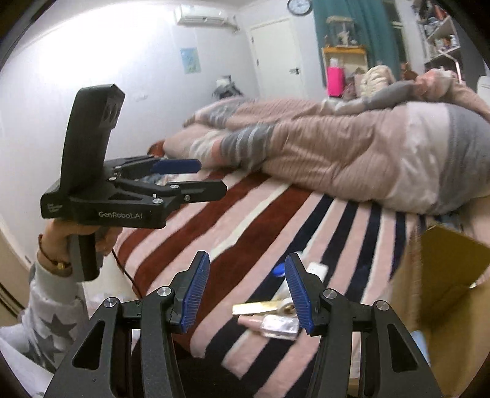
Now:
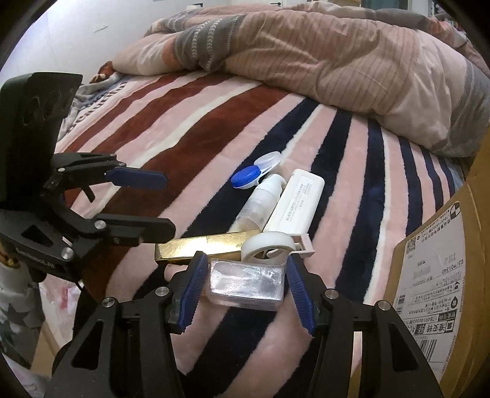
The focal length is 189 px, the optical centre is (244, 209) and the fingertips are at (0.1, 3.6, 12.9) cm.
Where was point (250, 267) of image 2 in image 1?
[281, 316]
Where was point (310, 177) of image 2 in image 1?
[319, 266]
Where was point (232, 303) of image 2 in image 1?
[270, 334]
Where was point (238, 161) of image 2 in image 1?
[277, 257]
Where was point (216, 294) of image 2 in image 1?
[264, 330]
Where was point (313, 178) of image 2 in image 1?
[321, 266]
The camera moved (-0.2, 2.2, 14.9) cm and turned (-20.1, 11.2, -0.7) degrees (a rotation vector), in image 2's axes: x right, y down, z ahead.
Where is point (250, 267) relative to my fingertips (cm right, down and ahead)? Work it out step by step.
In image 1: (281, 316)
Lens distortion: too large to triangulate
Depth ≈ 12.3 cm
Right of the camera = (x - centre x) * depth / focal length = (250 - 244) * 12.3 / 189 = 0.4 cm
Down from the camera = (y - centre y) * depth / focal length = (267 - 209) * 12.3 / 189 = 3.8 cm
Offset = (right, down, depth) - fingertips = (0.4, 3.8, 12.3) - (0.1, 3.6, 12.9) = (0.3, 0.2, -0.6) cm
Between the fingers? yes
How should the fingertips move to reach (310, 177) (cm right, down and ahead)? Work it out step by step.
In image 1: (319, 266)
Lens distortion: too large to triangulate
Depth ≈ 17.9 cm
Right of the camera ≈ 6.6 cm
Down from the camera ≈ -3.1 cm
Offset = (right, down, depth) - fingertips = (6.6, -3.1, 17.9) - (0.1, 3.6, 12.9) = (6.5, -6.7, 5.0) cm
Between the fingers? no
